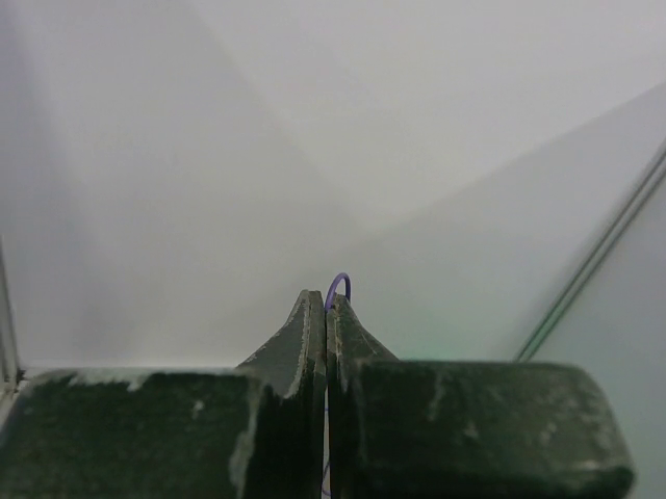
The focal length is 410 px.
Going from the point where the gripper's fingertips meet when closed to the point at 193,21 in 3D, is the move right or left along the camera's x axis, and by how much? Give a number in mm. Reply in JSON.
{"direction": "left", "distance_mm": 187}

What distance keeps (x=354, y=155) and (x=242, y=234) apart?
0.804 feet

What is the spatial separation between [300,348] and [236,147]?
61.3 cm

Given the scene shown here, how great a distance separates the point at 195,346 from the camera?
0.868m

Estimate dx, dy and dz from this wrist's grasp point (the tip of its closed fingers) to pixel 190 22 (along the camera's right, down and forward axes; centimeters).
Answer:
(-19.0, -32.9, 39.8)

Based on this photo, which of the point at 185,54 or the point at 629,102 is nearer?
the point at 185,54

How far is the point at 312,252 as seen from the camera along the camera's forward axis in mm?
799

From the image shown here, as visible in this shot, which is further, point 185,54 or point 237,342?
point 237,342

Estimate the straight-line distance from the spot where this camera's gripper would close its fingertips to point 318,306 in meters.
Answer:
0.024

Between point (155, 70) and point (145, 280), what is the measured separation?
373mm

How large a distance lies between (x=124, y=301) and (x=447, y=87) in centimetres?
70.0

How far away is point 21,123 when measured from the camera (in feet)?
1.872

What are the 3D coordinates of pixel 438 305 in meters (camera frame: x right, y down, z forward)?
(0.244, 0.125, 0.954)

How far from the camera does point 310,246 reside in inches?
31.16

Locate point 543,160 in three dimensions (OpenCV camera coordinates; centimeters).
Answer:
(41.1, -17.9, 79.5)

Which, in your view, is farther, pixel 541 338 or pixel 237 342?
pixel 541 338

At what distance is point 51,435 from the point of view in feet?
0.101

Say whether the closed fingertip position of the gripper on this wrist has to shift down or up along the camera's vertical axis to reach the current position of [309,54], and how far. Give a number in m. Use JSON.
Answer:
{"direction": "up", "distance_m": 0.311}

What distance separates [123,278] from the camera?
0.743 m

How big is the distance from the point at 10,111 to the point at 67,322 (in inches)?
15.51

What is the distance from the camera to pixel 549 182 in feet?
2.717

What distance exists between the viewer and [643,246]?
0.867 m

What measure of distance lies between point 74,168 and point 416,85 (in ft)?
1.815

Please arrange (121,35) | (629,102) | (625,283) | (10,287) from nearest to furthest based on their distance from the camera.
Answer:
1. (121,35)
2. (10,287)
3. (629,102)
4. (625,283)

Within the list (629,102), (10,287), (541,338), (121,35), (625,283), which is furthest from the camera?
(541,338)

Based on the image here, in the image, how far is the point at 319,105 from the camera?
647mm

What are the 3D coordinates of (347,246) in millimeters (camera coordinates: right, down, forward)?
(26, -10, 809)
